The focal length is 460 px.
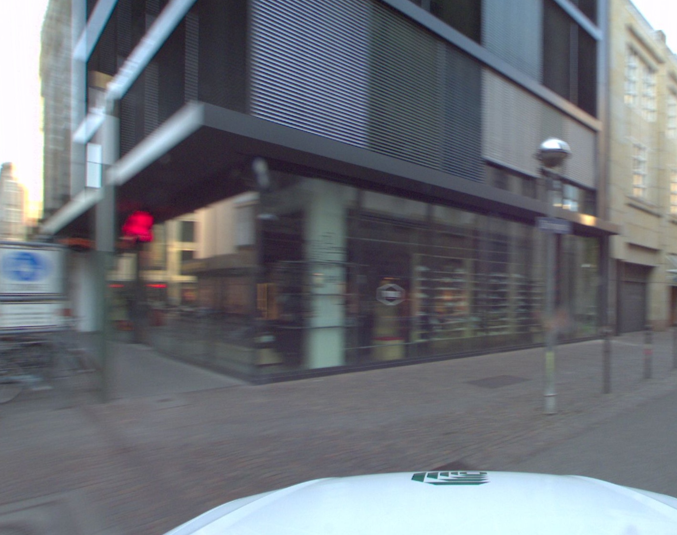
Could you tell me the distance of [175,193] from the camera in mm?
12038

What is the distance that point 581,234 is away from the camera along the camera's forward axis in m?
15.1

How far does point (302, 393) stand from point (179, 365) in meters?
4.25

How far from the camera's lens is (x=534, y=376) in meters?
8.01

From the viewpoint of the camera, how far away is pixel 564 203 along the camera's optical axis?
13875 mm

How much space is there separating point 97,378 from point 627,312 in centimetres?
1926

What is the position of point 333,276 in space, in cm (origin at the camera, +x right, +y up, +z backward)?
(-1, -19, -952)

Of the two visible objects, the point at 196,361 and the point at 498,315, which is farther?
the point at 498,315

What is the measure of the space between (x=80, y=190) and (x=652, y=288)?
2531 centimetres

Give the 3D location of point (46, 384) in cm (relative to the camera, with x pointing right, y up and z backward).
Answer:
(-414, -174, -789)

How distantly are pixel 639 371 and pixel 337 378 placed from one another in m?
5.98

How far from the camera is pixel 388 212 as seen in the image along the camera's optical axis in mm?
9887

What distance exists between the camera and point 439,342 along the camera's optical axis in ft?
41.6

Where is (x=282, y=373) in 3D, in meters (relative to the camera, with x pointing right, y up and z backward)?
(-0.88, -1.83, -8.34)

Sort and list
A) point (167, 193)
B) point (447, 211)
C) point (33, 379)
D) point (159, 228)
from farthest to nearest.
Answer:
1. point (159, 228)
2. point (167, 193)
3. point (447, 211)
4. point (33, 379)

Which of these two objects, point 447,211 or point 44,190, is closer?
point 447,211

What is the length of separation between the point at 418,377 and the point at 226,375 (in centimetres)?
345

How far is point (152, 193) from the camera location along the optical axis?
484 inches

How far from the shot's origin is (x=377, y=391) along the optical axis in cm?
720

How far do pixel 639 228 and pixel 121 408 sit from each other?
63.4 ft

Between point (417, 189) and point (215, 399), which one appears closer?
point (215, 399)

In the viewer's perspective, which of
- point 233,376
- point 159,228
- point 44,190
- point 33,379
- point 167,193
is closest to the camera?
point 33,379

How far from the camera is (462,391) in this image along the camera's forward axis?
23.0 ft
